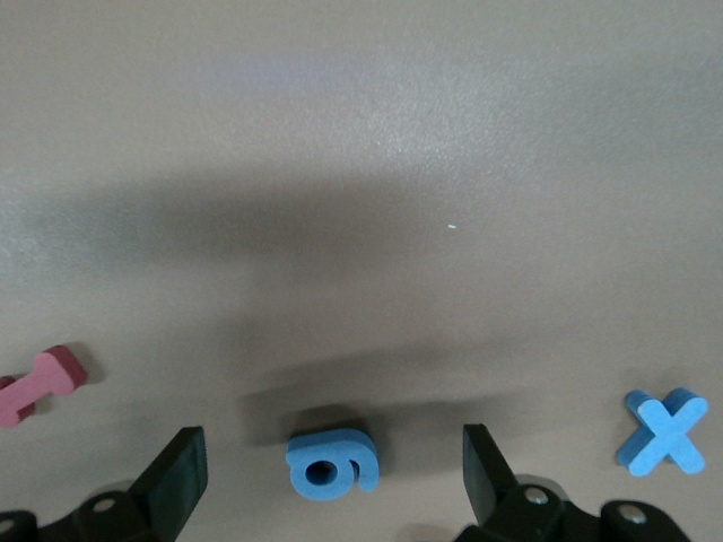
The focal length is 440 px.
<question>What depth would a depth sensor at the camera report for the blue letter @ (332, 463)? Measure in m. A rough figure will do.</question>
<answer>0.16</answer>
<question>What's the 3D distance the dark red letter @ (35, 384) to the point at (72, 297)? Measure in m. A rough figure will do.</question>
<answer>0.03</answer>
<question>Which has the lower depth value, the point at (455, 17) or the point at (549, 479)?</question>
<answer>point at (455, 17)</answer>
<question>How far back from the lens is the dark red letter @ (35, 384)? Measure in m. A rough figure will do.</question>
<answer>0.15</answer>
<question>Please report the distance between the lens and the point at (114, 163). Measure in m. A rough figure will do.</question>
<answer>0.14</answer>
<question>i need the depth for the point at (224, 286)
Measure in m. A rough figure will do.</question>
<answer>0.15</answer>
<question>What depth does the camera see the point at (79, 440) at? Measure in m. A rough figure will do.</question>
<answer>0.16</answer>
